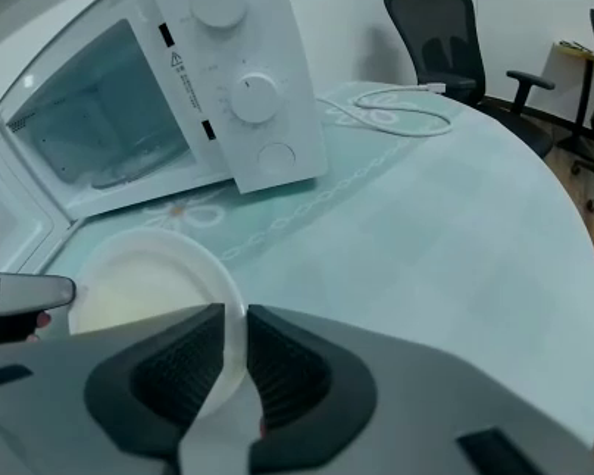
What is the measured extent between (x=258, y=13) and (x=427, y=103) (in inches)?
13.48

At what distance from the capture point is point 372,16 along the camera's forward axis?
0.828 m

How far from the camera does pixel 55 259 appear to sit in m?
0.224

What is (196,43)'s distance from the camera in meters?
0.114

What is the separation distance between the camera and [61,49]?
0.297 ft

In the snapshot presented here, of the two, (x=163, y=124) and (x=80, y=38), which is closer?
(x=80, y=38)

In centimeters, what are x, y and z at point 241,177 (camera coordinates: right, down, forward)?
(-5.4, -6.1, 21.4)

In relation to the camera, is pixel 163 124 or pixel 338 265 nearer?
pixel 338 265

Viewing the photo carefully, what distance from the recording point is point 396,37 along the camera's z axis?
974 millimetres

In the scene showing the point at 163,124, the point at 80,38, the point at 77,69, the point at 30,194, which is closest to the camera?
the point at 80,38

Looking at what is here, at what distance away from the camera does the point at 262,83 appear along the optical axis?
0.454ft

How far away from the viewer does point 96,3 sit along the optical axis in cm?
7.5

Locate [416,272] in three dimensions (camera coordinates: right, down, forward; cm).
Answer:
(8.5, 2.6, 15.9)

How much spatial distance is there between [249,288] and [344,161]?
0.184 meters

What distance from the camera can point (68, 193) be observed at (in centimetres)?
24.9

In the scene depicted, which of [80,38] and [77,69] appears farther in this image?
[77,69]

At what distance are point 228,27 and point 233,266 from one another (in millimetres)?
190

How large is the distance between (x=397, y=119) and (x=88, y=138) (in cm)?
59.6

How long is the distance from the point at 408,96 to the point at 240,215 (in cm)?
38.7

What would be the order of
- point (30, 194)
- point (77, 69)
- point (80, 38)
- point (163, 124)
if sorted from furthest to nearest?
point (163, 124)
point (30, 194)
point (77, 69)
point (80, 38)

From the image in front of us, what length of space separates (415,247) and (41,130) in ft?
1.773

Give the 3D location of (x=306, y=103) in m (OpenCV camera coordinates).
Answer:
(0.013, -0.109, 0.165)

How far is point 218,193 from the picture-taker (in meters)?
0.266
